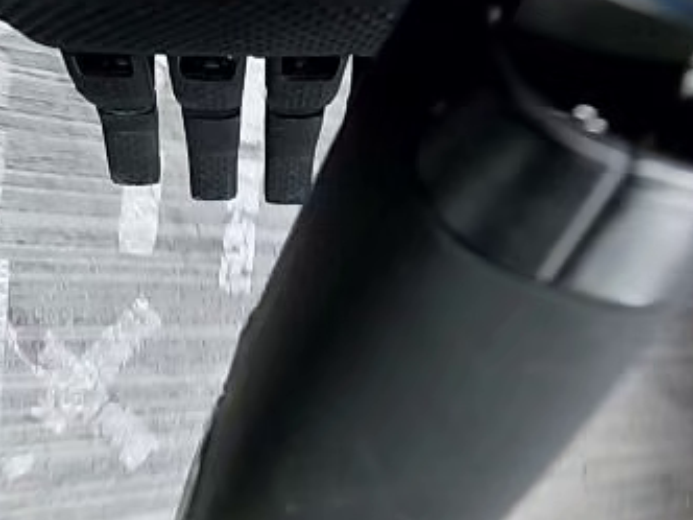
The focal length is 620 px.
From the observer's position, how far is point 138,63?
0.111 m

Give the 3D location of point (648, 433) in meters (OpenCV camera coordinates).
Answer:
(0.505, 0.292, 1.162)

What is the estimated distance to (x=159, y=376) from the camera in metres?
0.647

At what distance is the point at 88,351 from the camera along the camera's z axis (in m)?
0.600

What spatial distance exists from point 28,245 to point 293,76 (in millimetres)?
528

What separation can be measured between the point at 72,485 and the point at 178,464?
0.376ft

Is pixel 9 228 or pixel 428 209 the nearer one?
pixel 428 209

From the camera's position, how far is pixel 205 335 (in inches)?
26.69

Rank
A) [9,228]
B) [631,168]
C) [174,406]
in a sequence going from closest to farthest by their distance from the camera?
[631,168], [9,228], [174,406]

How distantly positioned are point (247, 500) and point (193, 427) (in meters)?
0.651

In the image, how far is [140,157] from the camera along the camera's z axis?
0.152m

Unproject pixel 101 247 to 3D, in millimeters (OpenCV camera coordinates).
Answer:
(-249, -13, 602)

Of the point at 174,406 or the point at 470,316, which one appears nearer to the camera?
the point at 470,316

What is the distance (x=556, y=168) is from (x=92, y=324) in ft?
2.045

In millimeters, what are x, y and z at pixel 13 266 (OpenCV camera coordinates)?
(-316, 6, 552)

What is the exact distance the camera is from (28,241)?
1.833 feet

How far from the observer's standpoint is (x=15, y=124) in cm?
54.4

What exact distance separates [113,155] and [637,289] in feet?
0.428

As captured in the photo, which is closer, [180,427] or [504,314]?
[504,314]

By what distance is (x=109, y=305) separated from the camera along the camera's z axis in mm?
610

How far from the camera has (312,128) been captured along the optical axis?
0.152m

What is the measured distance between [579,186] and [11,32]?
62.4 cm

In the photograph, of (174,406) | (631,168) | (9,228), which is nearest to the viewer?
(631,168)
